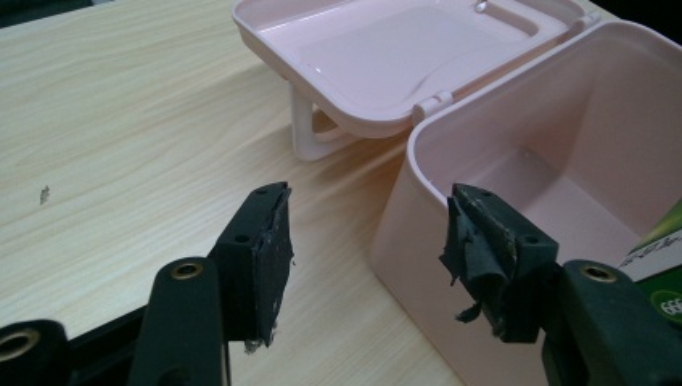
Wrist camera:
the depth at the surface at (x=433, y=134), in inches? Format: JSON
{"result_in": 6.8}
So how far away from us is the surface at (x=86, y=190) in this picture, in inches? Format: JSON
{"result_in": 10.4}
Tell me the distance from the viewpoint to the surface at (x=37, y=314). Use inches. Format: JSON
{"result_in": 8.5}
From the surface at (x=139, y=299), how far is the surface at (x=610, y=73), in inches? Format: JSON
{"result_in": 14.3}
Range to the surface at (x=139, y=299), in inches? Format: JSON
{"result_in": 8.9}
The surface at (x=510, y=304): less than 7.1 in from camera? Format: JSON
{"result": true}
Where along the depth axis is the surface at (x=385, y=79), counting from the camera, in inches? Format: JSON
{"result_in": 8.8}
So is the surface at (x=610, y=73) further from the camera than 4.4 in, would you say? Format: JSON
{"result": true}
